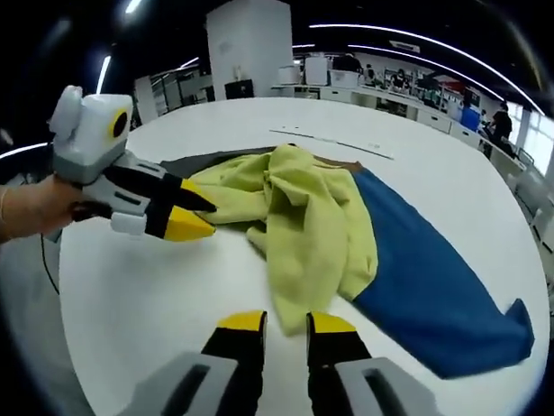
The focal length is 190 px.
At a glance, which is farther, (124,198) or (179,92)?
(179,92)

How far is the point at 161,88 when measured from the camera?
13.960ft

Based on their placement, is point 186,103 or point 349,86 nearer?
point 349,86

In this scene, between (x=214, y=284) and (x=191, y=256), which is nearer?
(x=214, y=284)

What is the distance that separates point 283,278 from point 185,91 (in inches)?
255.40

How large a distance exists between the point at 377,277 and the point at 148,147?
0.723 meters

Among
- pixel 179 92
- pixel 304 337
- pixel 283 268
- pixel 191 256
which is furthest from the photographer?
pixel 179 92

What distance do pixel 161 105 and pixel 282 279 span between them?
6622 millimetres

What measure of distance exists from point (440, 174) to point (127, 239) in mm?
542

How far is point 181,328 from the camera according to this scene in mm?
114

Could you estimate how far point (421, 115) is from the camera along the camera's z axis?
1.403 meters

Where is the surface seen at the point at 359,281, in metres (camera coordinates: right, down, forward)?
(0.064, 0.056, 0.128)

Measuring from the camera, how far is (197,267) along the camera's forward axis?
0.521 ft

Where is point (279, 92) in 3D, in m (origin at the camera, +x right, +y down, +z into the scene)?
(0.028, -1.759, 2.511)

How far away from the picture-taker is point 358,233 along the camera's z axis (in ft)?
0.554

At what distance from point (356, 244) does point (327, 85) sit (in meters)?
2.379

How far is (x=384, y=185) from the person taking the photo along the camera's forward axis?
24.1 centimetres

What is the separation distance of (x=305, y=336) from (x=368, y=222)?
12.9 centimetres

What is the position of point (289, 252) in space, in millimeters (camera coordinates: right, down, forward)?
(9, 33, 140)

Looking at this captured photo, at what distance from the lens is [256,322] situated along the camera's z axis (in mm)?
84

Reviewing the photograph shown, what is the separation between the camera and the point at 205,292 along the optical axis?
0.455 feet

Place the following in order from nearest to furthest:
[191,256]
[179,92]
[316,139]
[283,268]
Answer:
[283,268], [191,256], [316,139], [179,92]

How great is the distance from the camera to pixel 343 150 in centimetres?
34.2
